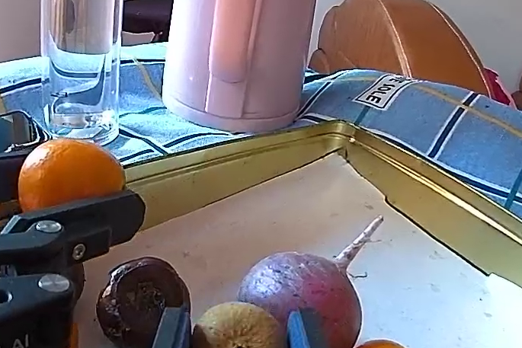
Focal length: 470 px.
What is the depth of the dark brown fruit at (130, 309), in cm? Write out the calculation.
Physical size ≈ 3.9 cm
Opposite edges: (106, 335), (172, 267)
Size in pixels = √((172 − 106)² + (335 − 267)²) = 95 px
Distance = focal length × physical size ÷ size in pixels = 470 × 3.9 ÷ 95 = 19.3 cm
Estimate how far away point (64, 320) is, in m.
0.097
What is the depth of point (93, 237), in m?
0.136
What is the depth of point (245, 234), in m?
0.267
